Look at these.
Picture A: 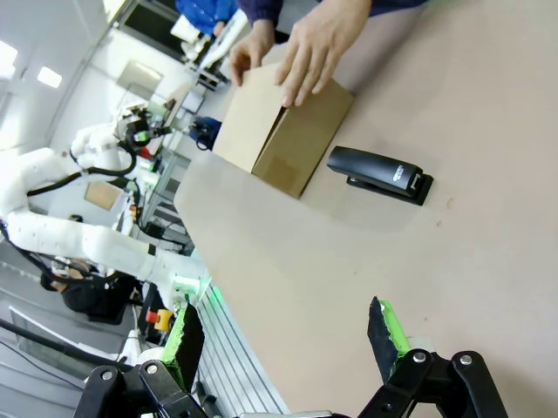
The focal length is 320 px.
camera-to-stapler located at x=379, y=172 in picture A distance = 0.31 metres.
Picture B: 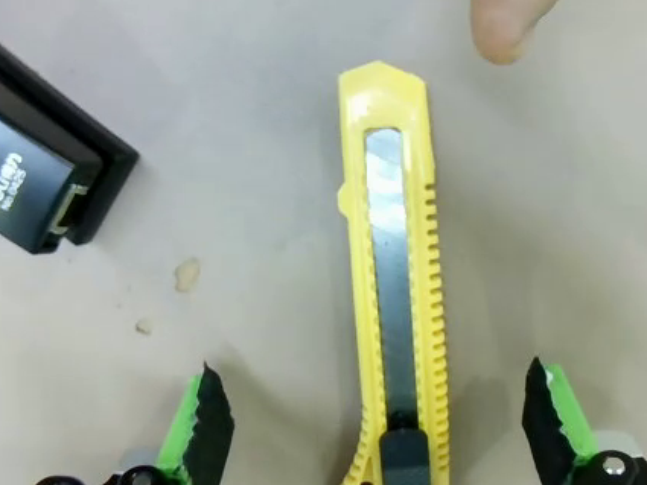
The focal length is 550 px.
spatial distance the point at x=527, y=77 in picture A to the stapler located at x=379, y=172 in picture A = 0.20 metres.
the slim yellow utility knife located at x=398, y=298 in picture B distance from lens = 0.15 metres.
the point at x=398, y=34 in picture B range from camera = 0.14 metres.
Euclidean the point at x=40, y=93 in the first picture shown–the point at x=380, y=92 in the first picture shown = 4.70 metres.
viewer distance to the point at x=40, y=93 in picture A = 3.24 metres.
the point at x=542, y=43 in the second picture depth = 0.14 metres.
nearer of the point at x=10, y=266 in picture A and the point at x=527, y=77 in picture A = The point at x=527, y=77 in picture A.
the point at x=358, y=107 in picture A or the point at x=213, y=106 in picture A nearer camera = The point at x=358, y=107 in picture A.
